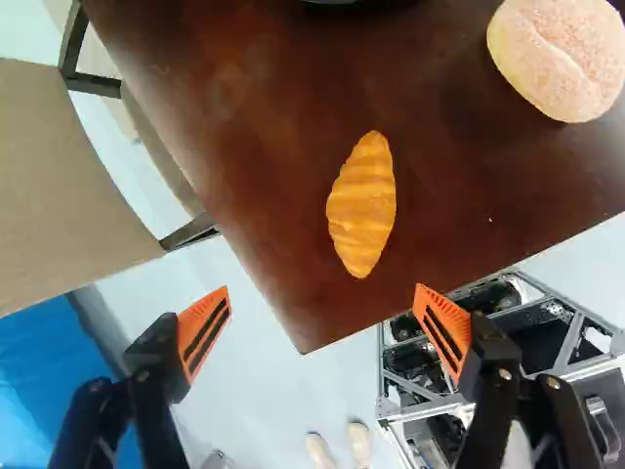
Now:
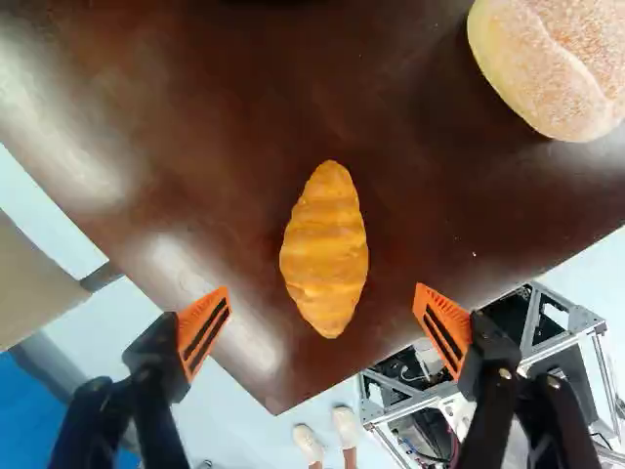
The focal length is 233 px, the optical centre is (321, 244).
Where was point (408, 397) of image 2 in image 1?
[427, 400]
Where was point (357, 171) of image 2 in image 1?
[394, 143]
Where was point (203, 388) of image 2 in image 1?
[228, 374]
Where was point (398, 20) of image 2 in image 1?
[434, 32]
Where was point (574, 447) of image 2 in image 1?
on the gripper
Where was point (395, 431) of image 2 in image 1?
[410, 442]
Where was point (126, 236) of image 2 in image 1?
[216, 185]
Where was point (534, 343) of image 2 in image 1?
[570, 363]
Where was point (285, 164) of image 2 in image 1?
[339, 136]
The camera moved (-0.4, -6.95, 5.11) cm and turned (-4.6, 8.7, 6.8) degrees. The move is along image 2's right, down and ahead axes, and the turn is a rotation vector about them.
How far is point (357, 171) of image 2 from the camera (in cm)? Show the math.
Same point in image 1: (394, 143)
Lens distortion: small
With the camera's turn undone = (394, 143) rotated by (4.6, -8.7, -6.8) degrees = (345, 118)
Disparity in y = 118 − 171 = -53 px
Pixels from centre = 118 − 244 = -126 px
Depth = (focal length × move down − pixels from centre × move ahead) ÷ disparity = (233 × (-6.95) − (-126) × 5.11) ÷ (-53) = (-1619.35 − (-643.86)) ÷ (-53) = -975.49 ÷ (-53) = 18.4 cm
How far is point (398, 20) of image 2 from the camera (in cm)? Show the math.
Same point in image 1: (434, 32)
Lens distortion: small
With the camera's turn undone = (434, 32) rotated by (4.6, -8.7, -6.8) degrees = (373, -2)
Disparity in x = 373 − 398 = -25 px
Pixels from centre = 373 − 321 = 52 px
Depth = (focal length × move right − pixels from centre × move ahead) ÷ disparity = (233 × (-0.4) − 52 × 5.11) ÷ (-25) = (-93.2 − 265.72) ÷ (-25) = -358.92 ÷ (-25) = 14.4 cm
